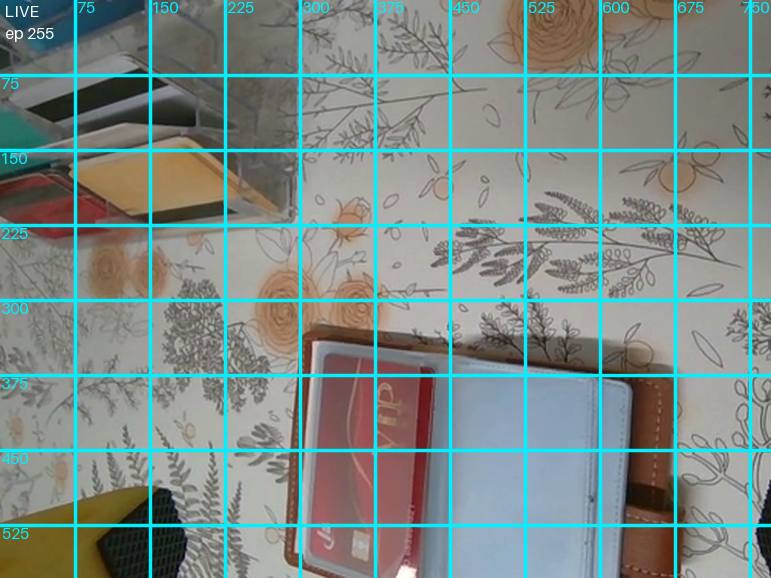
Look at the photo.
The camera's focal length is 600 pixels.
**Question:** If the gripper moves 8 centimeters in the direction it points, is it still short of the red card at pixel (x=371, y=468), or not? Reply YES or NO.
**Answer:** YES

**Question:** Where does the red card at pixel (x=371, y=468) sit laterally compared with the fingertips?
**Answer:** left by 3.7 centimeters

